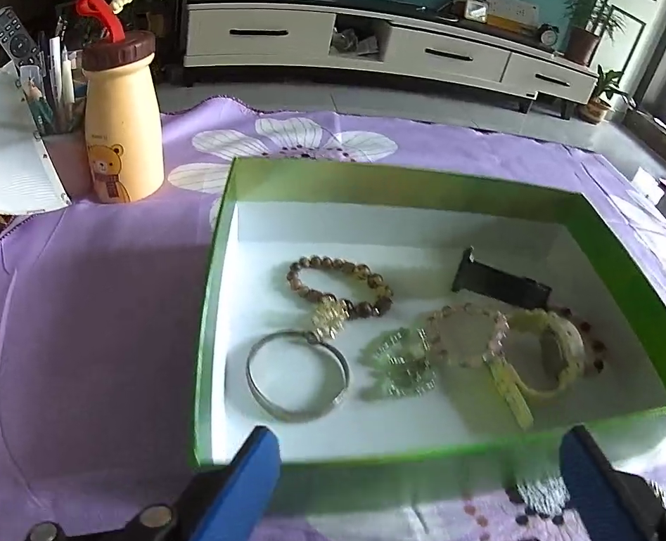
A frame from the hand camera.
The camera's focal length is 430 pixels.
Q: So is the black watch at pixel [499, 282] further from the camera than 11 centimetres, would you say? True or false?
A: true
Q: How far would I have to move to get from the purple cloth at pixel [65, 327] to the beige bear bottle at pixel [122, 124] in a straight line? Answer in a sentence.
A: It comes to 16.2 centimetres.
Q: Tell me the distance between the camera and the beige bear bottle at pixel [122, 124]. Answer in a sentence.
A: That's 30.6 centimetres.
Q: Does the pale yellow watch at pixel [548, 354] appear closer to the camera than the green box at pixel [418, 179] in this picture? True or false?
A: true
Q: Checking: how far is the purple cloth at pixel [65, 327] from my camera right now? Answer in a sentence.
A: The purple cloth at pixel [65, 327] sits about 24.8 centimetres away.
Q: please estimate depth for the spot at [91, 150]
Answer in a sentence.
A: The depth is 31.7 centimetres.
Q: Tell me the distance between the camera and the spot at [124, 423]. Answer in a sentence.
A: It's 20.8 centimetres away.
Q: How far away from the viewer does the spot at [505, 431] sit? Answer in a sentence.
A: That's 22.6 centimetres.
